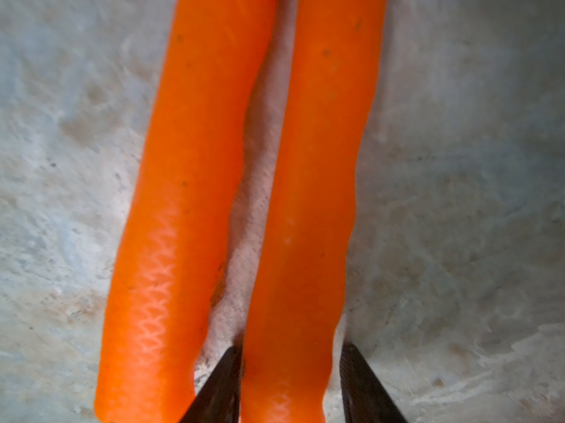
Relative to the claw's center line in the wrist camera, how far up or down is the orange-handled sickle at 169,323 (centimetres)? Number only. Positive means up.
3.5
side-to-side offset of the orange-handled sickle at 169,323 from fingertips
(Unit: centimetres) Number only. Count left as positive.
3.1
